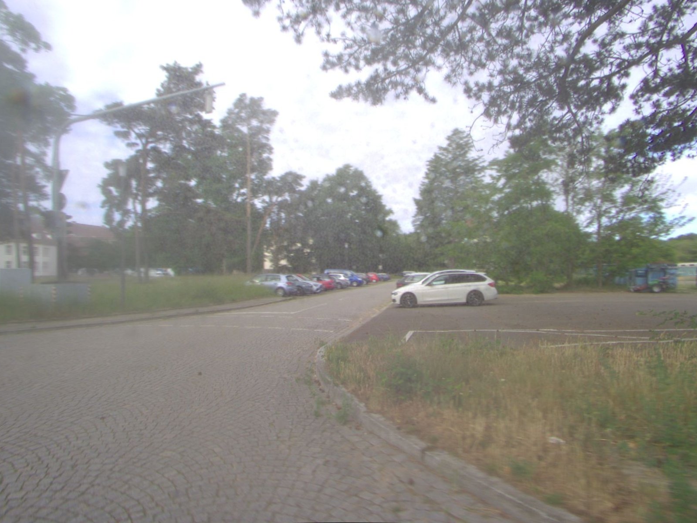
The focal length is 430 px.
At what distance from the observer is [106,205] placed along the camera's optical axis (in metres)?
71.8

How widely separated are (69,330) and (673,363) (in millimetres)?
13018

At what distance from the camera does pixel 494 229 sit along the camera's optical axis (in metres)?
27.0

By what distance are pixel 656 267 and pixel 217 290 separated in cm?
2670

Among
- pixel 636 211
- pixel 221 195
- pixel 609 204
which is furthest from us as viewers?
pixel 221 195

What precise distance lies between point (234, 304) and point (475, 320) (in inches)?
452

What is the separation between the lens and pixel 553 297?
2159cm

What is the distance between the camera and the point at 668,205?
81.2ft

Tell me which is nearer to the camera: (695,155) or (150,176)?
(695,155)

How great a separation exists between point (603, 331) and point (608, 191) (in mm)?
16510

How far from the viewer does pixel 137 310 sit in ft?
51.8

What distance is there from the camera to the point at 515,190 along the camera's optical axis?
2404 cm

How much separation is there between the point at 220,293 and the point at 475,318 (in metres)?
12.2

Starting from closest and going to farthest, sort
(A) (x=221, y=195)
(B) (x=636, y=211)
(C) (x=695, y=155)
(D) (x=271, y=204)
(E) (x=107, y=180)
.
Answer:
(C) (x=695, y=155) < (B) (x=636, y=211) < (E) (x=107, y=180) < (A) (x=221, y=195) < (D) (x=271, y=204)

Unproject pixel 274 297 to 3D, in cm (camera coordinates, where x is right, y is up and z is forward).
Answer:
(-445, -204, 2543)

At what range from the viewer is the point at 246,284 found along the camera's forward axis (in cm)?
2379

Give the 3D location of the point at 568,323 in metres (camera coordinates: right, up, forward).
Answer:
(5.95, -1.62, 11.58)

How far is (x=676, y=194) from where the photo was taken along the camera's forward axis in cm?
2511

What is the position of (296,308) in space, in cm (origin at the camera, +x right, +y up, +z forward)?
(-220, -191, 1794)

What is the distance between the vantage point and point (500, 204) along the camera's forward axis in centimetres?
2619

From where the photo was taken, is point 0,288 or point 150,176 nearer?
point 0,288

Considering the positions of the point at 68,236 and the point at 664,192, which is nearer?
the point at 68,236

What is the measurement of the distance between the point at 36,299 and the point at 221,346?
28.8 feet
